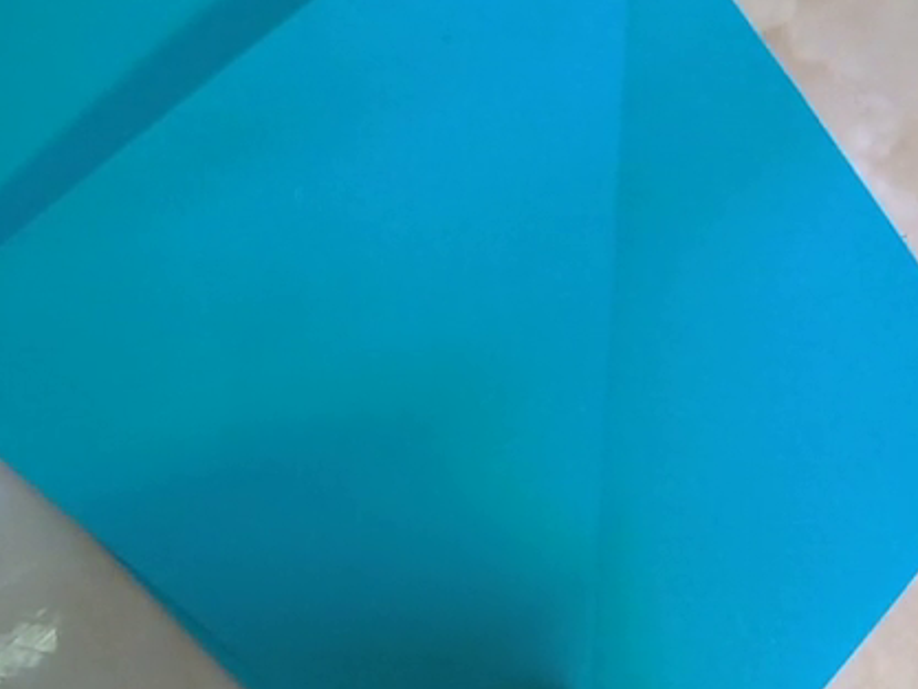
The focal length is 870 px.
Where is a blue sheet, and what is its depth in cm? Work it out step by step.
Pixel: (492, 362)
Opposite edges: (202, 642), (832, 142)
Size in the image = √((832 − 202)² + (642 − 142)²) = 804 px
True size ≈ 9.5 cm
Distance = focal length × true size ÷ size in the image = 870 × 9.5 ÷ 804 = 10.3 cm
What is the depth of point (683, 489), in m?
0.102
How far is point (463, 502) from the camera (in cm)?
9.2
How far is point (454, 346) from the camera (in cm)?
9.3
